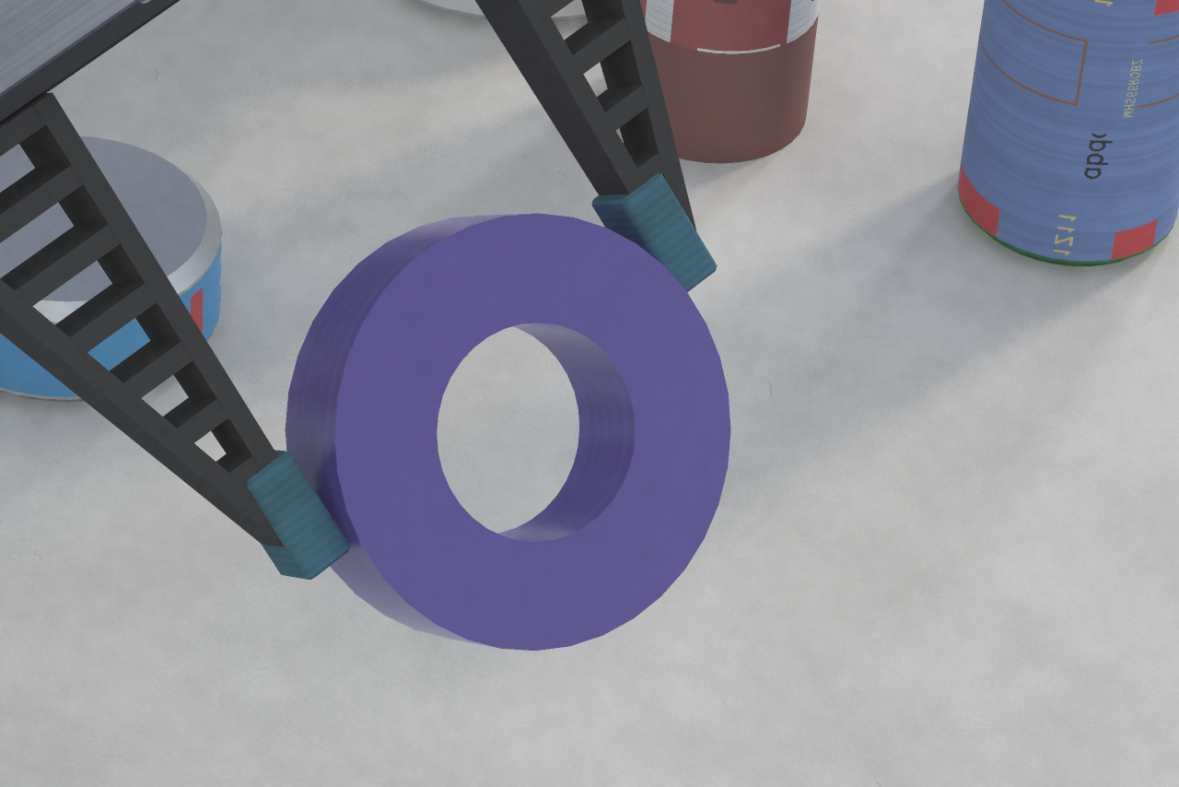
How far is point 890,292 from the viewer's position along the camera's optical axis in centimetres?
124.9

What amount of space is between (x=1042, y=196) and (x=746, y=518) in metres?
0.151

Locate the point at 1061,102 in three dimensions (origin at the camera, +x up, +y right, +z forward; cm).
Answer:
(8.3, 13.5, 122.6)

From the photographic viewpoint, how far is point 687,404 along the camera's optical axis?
0.638 meters

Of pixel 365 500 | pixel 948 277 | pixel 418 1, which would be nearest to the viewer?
pixel 365 500

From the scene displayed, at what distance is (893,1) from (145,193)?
28.4cm

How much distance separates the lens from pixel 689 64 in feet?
4.176

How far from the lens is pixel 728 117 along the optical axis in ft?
4.210

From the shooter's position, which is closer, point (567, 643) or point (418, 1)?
point (567, 643)

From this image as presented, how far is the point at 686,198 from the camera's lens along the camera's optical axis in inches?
25.28

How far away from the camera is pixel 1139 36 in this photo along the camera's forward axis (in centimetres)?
121.0

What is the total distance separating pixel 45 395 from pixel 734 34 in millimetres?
235

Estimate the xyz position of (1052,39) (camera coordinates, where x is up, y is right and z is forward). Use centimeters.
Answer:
(10.0, 13.1, 121.5)

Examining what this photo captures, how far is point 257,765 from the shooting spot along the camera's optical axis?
1.080 metres

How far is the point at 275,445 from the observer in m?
1.177

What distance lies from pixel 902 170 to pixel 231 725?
317mm

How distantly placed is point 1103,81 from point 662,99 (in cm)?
59.7

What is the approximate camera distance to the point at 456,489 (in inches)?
45.97

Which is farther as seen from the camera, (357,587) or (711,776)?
(711,776)

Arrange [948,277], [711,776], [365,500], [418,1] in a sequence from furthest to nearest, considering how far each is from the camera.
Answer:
[418,1]
[948,277]
[711,776]
[365,500]

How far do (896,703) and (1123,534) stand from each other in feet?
0.320

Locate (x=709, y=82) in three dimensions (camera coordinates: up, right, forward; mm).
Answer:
(92, 36, 1275)

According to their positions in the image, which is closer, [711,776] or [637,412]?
[637,412]
